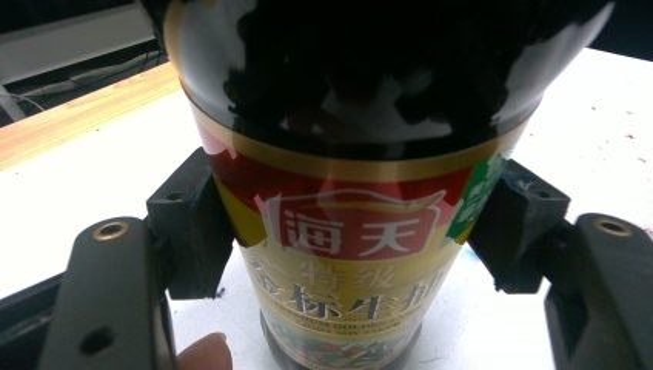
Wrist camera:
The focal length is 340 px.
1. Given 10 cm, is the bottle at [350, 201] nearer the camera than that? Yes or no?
Yes.
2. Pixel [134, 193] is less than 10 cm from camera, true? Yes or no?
No.
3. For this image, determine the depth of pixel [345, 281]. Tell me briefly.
Relative to the camera, pixel [345, 281] sits at a depth of 7.7 cm.
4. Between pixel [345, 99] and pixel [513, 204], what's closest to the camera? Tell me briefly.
Of pixel [345, 99] and pixel [513, 204], nearest the camera position is pixel [345, 99].
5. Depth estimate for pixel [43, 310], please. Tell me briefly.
The distance from the camera to pixel [43, 310] is 6.5 cm.
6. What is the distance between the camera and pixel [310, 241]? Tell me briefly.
The estimated depth of pixel [310, 241] from the camera is 6.9 cm.
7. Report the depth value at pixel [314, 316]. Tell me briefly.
In camera coordinates, pixel [314, 316] has a depth of 9.1 cm.
